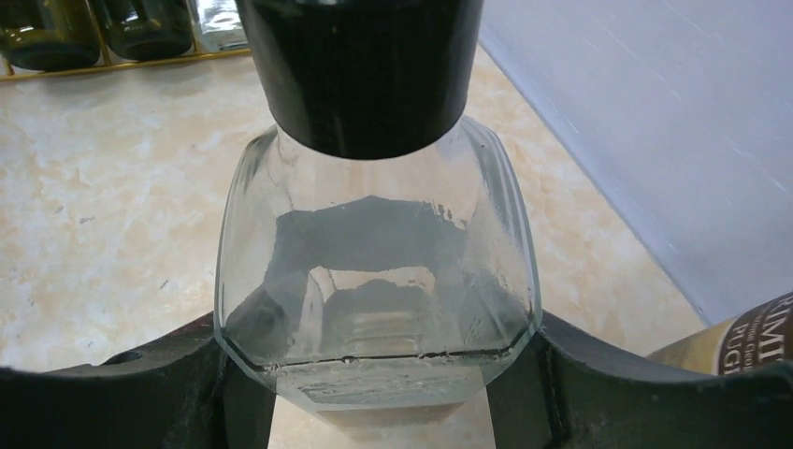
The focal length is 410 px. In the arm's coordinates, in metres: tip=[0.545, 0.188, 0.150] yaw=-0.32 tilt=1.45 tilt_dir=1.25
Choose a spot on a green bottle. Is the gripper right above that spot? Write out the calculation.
Green bottle: at (144, 25)
Spot straight below the gripper: (376, 370)
Gap right in the picture: about -0.214 m
Gap up in the picture: about 0.275 m
Picture right, in the arm's axes = (cos(yaw), sin(yaw)) = (cos(-0.32), sin(-0.32)) = (0.949, -0.315)
Picture up, in the arm's axes = (-sin(yaw), cos(yaw)) = (0.315, 0.949)
Move = gap right * picture right + gap up * picture up = -0.214 * (0.949, -0.315) + 0.275 * (0.315, 0.949) = (-0.116, 0.328) m
New position = tip + move = (0.545, 0.188) + (-0.116, 0.328) = (0.429, 0.516) m
Distance to move = sqrt((-0.116)^2 + 0.328^2) = 0.348 m
Lined up (within 0.02 m)? 0.348 >= 0.02, so no
